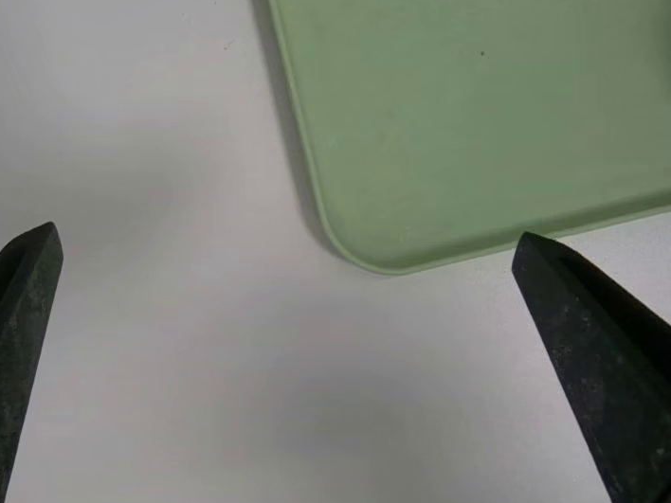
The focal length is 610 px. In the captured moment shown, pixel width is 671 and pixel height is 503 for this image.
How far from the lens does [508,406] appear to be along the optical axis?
0.990 ft

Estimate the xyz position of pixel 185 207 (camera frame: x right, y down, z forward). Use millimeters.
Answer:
(-70, -20, 279)

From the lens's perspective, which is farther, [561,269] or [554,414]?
[554,414]

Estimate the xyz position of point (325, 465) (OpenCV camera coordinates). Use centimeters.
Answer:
(-0.6, 10.3, 29.4)

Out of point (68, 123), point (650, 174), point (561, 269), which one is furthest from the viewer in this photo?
point (650, 174)

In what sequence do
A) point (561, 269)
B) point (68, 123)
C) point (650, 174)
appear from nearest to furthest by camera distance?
point (561, 269) → point (68, 123) → point (650, 174)

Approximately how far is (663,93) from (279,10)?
175 mm

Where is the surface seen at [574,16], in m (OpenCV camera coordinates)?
(0.104, -0.104, 0.292)

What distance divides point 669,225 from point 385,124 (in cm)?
13.8

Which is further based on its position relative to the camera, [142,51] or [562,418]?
[562,418]

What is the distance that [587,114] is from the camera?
0.296 meters

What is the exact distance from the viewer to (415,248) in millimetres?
291

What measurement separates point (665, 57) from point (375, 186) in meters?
0.139

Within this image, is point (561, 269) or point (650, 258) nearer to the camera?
point (561, 269)

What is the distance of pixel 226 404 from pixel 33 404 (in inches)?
3.70

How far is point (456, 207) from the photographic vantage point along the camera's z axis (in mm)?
292

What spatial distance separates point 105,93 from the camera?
0.271 meters

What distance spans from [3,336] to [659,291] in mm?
296

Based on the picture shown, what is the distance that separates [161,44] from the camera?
0.273 meters

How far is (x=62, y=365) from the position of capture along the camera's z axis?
27.6 cm

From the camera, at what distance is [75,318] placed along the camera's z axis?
0.276m

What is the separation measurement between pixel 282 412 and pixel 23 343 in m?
0.205

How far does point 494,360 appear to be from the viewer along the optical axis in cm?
30.0
